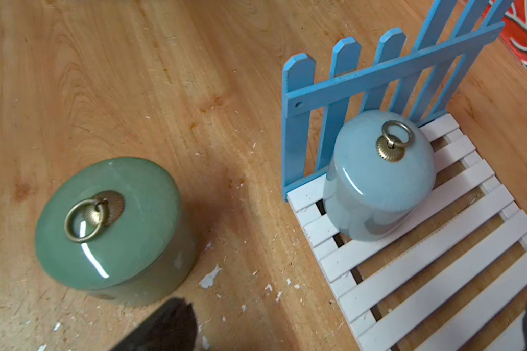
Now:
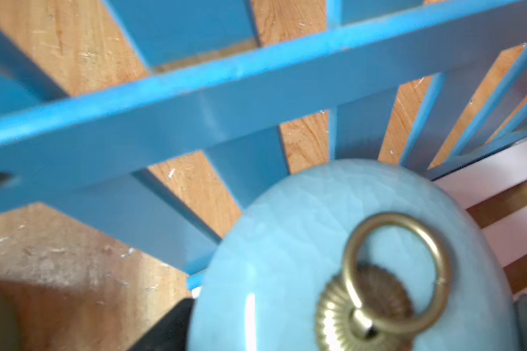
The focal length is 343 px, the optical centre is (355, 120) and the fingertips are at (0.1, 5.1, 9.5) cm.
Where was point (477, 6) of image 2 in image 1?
[413, 56]
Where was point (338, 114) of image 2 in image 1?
[368, 94]
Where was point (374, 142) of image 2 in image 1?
[376, 108]
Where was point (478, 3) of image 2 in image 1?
[414, 55]
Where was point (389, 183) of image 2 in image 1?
[389, 115]
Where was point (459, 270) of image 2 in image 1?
[415, 137]
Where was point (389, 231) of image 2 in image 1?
[393, 126]
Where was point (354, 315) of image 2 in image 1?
[388, 142]
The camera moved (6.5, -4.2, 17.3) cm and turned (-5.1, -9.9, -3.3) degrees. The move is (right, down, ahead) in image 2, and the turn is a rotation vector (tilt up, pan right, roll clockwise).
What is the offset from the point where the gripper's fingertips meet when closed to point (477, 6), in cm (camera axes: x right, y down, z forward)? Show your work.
Match in image 1: (413, 56)
Lens distortion: small, but non-square pixels can throw off triangulation
Depth by eye: about 7.8 cm
Right of the camera: about 2.8 cm
Down from the camera: about -2.4 cm
Offset = (right, down, depth) - fingertips = (2.8, -2.4, 7.8) - (0.1, 5.1, 9.5) = (2.7, -7.5, -1.7) cm
Between the fingers? no
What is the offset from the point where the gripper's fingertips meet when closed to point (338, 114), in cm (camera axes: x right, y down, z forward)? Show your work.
Match in image 1: (368, 94)
Lens distortion: small
Without the rotation = (368, 94) rotated by (5.1, 9.9, 3.3) degrees = (431, 65)
Parallax in x = 431 - 338 = 93 px
Pixels from centre = 431 - 355 = 76 px
Depth = (focal length * move right - pixels from centre * move ahead) / parallax = (343 * 6.5 - 76 * 17.3) / 93 = (2229.5 - 1314.8) / 93 = 914.7 / 93 = 9.8 cm
Right of the camera = (x - centre x) * depth / focal length = (338 - 355) * 9.8 / 343 = -0.5 cm
Down from the camera = (y - centre y) * depth / focal length = (114 - 120) * 9.8 / 343 = -0.2 cm
Offset = (right, down, depth) - fingertips = (-0.5, -0.2, 9.8) - (0.1, 5.1, 9.5) = (-0.6, -5.3, 0.3) cm
Between the fingers? no
